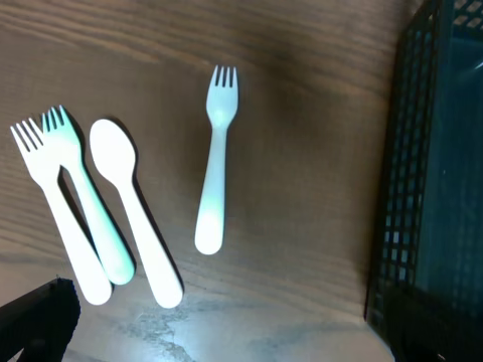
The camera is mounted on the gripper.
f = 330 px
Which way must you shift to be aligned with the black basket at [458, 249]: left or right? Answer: right
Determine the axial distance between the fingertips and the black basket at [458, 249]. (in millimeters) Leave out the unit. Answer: 145
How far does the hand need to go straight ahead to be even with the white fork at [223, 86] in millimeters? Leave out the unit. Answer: 217
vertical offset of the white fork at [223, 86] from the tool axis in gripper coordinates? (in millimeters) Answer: 22 up
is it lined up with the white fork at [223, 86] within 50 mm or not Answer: yes
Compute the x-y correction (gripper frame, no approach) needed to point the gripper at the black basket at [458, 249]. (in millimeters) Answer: 193 right / 96 down
